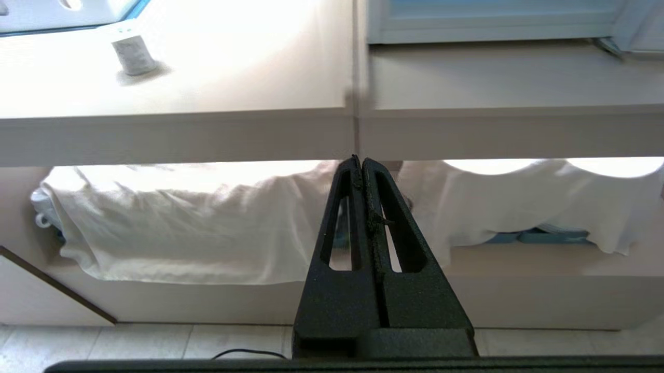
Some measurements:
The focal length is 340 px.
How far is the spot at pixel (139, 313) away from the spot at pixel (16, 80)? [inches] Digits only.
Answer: 31.6
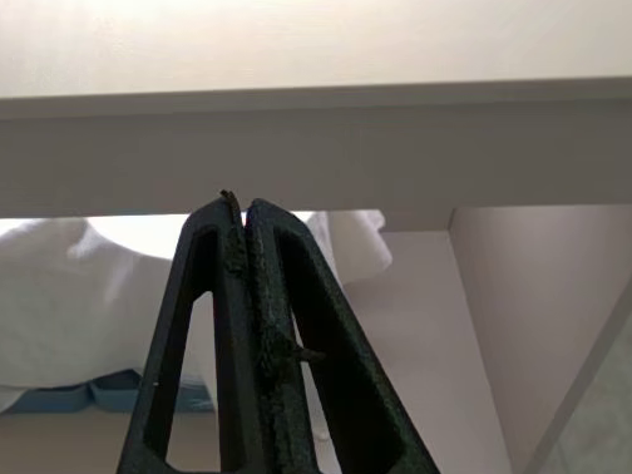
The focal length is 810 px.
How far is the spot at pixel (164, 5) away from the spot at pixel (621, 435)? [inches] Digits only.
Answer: 43.4
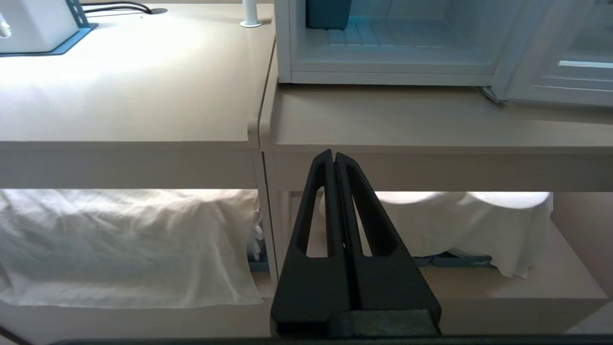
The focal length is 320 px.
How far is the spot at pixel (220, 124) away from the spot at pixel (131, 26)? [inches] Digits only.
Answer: 20.9
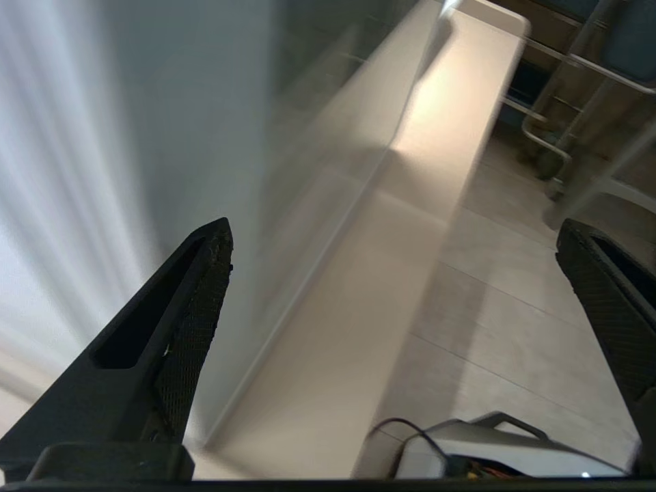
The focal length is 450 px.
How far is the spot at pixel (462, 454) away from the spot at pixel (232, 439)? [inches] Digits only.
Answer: 31.4
